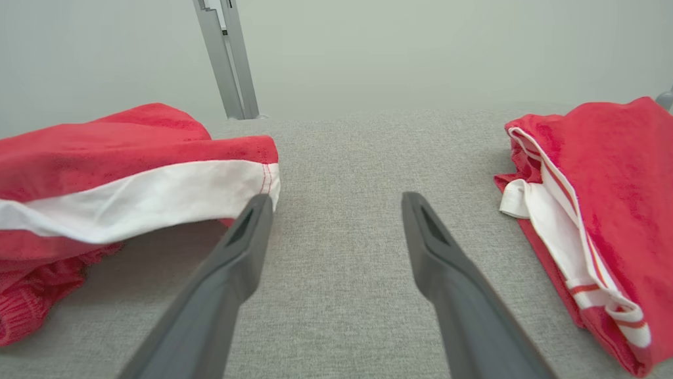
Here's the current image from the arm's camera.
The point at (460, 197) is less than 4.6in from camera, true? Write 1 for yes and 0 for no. 0
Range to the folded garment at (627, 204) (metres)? 0.221
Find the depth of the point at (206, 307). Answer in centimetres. 6.8
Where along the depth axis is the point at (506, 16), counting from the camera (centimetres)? 63.3
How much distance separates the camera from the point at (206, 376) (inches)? 2.4
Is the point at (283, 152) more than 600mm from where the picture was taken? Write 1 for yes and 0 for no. 0
